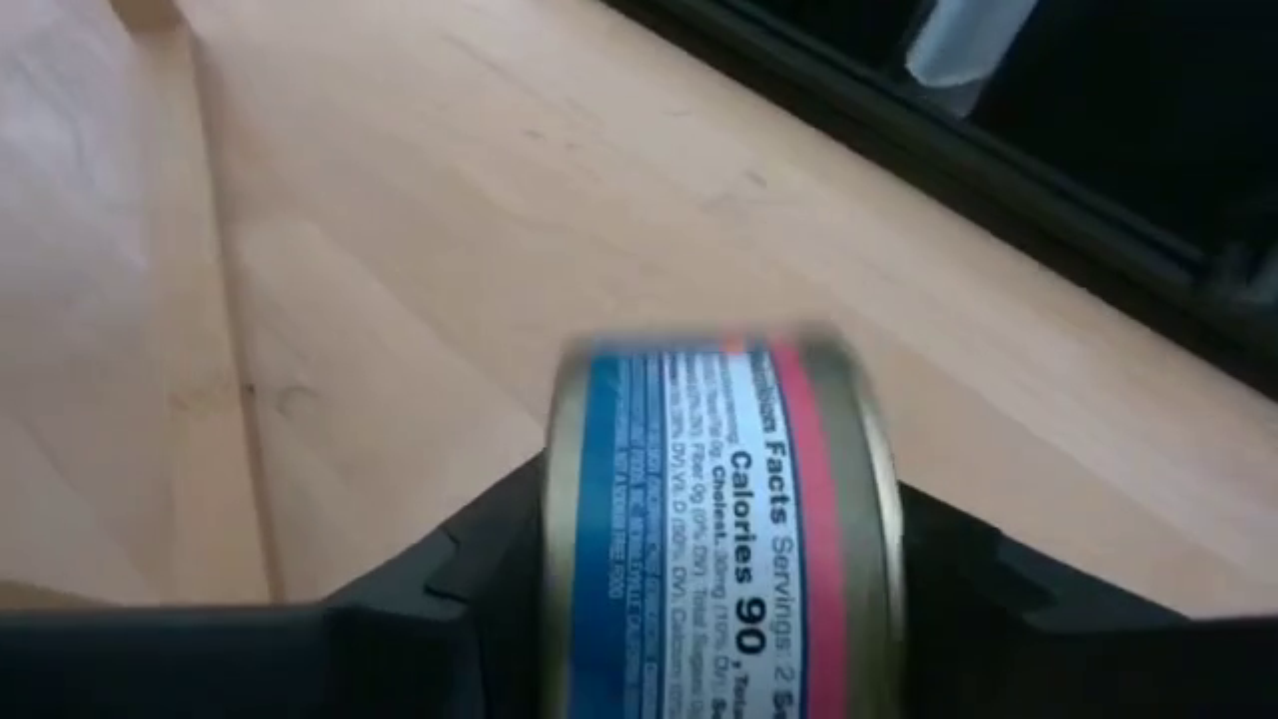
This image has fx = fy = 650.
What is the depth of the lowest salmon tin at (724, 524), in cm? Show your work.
Actual size: about 4.3 cm
Endpoints: (544, 524), (901, 524)
Size in pixels = 901 - 544 = 357 px
Depth = focal length * actual size / size in pixels = 650 * 4.3 / 357 = 7.8 cm
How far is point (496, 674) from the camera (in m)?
0.064
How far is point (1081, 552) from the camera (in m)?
0.174
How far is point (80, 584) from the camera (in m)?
0.155
